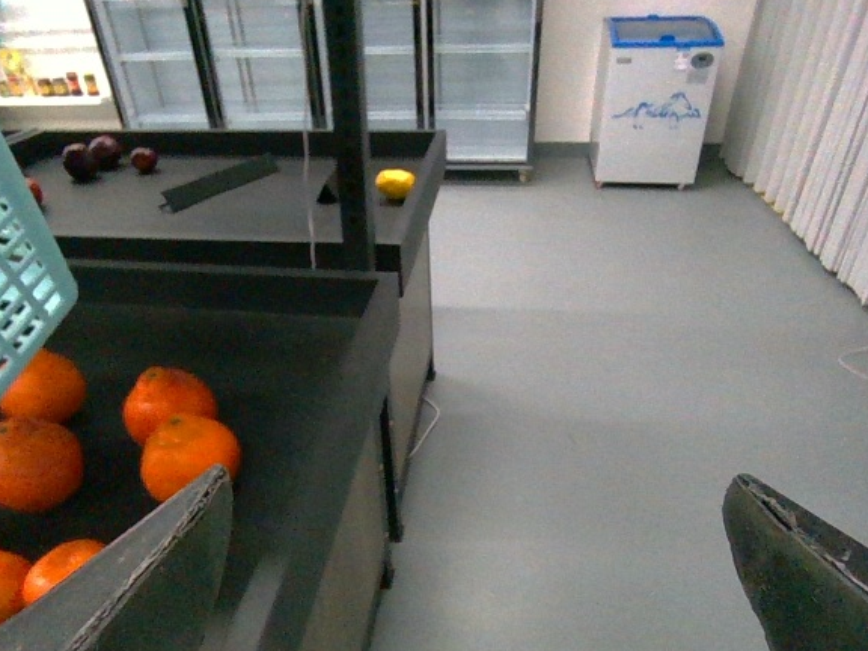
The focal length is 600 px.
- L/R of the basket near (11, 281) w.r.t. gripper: left
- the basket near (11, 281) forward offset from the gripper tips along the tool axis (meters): 0.258
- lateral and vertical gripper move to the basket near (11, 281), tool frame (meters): left 0.262, down 0.071
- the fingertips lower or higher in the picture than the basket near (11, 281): lower
